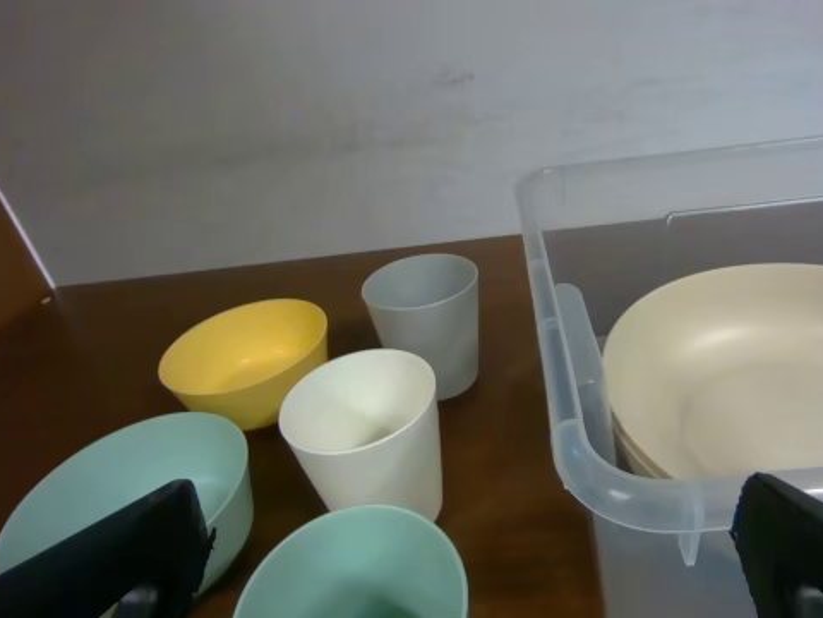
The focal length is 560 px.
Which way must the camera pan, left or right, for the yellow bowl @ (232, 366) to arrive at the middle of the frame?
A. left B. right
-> A
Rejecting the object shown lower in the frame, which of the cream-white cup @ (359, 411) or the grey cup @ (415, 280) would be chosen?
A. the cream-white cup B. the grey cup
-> B
